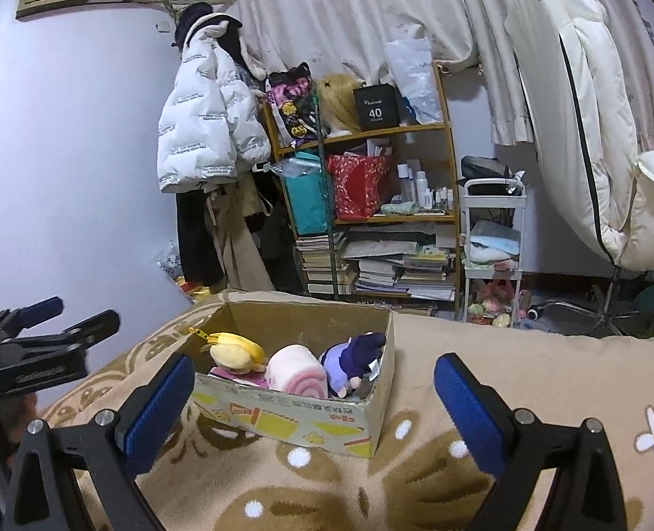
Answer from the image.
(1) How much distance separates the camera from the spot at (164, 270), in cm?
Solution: 129.8 cm
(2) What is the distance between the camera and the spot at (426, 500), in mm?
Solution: 204 mm
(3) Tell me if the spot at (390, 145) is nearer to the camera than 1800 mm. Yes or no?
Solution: yes
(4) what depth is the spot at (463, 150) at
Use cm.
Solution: 105.3 cm
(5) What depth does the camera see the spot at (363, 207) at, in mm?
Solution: 1089 mm
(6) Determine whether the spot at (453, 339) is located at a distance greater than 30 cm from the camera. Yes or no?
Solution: yes
